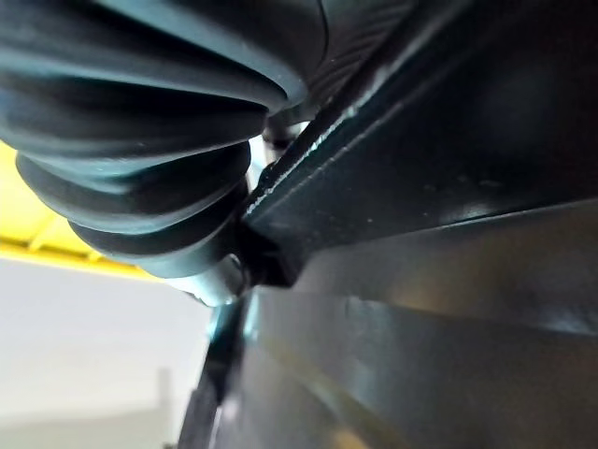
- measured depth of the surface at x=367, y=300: 5.9 centimeters.
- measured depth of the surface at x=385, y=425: 5.1 centimeters.
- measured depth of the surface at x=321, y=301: 7.2 centimeters.
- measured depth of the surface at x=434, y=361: 4.4 centimeters.
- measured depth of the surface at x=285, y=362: 8.2 centimeters.
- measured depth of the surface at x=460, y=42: 2.6 centimeters.
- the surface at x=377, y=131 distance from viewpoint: 3.7 centimeters.
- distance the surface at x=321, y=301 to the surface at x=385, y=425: 2.9 centimeters.
